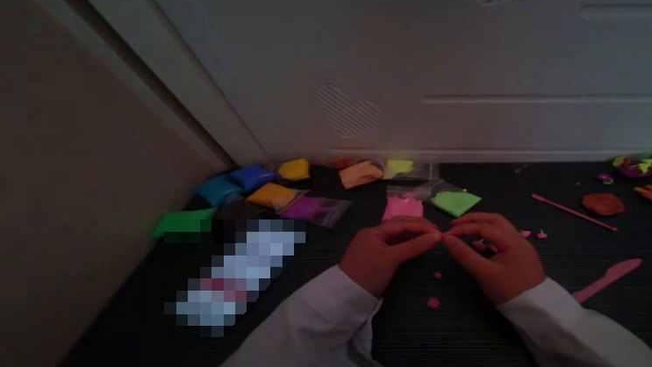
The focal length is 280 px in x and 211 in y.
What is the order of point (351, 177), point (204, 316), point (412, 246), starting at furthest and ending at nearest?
1. point (351, 177)
2. point (204, 316)
3. point (412, 246)

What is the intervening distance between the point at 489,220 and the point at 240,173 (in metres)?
0.359

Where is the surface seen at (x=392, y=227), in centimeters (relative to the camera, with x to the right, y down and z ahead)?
(6.0, 5.4, 24.8)

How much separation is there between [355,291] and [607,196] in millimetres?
358

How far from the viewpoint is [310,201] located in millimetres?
389

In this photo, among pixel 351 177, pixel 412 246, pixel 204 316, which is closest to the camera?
pixel 412 246

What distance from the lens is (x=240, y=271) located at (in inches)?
13.44

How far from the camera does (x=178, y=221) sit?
42.3 centimetres

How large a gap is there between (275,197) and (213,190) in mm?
94

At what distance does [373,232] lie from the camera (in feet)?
0.824

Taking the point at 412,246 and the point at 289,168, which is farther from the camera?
the point at 289,168

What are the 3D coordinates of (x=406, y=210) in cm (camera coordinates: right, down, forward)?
(9.8, 4.5, 33.5)

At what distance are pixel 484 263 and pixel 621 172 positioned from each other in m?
0.328

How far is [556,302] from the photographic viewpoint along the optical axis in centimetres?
16.2

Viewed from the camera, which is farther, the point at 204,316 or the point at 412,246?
the point at 204,316

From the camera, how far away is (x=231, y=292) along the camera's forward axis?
336 mm

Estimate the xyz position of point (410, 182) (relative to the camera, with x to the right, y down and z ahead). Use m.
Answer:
(0.117, -0.002, 0.382)

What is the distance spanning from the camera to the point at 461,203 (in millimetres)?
326

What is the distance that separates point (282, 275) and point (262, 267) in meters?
0.027

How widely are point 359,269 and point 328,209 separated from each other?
148 millimetres

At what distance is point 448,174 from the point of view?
379 millimetres

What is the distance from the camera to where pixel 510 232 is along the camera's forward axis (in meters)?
0.207
